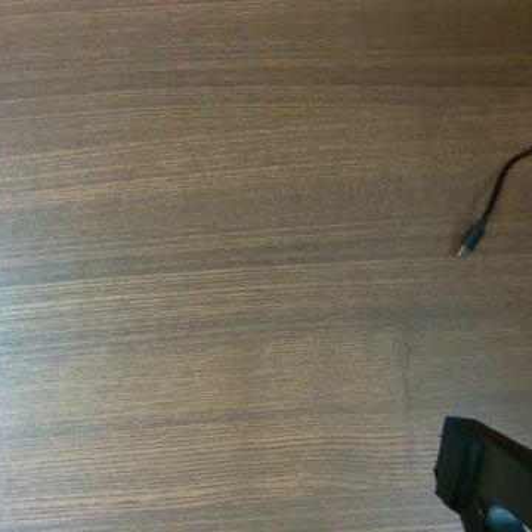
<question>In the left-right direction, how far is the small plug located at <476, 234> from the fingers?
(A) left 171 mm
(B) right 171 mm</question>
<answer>B</answer>
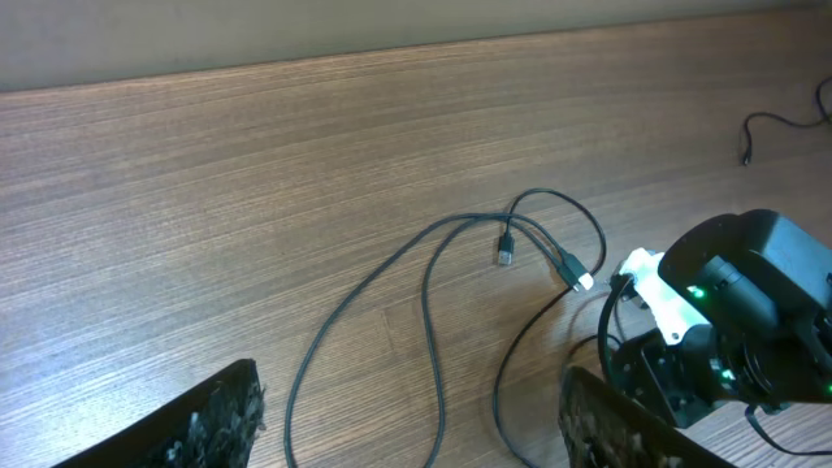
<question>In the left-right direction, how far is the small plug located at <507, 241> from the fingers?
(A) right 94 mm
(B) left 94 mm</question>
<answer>A</answer>
